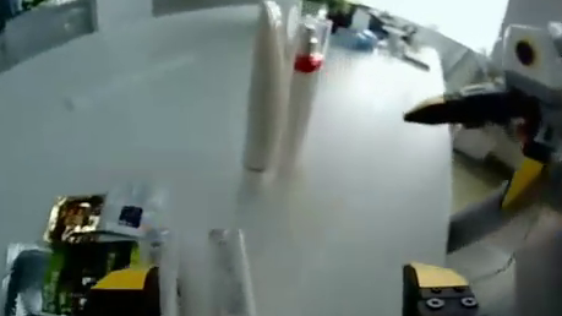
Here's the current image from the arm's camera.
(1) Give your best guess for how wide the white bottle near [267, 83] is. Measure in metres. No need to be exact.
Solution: About 0.03 m
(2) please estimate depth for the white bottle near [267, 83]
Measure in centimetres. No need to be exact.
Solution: About 18 cm
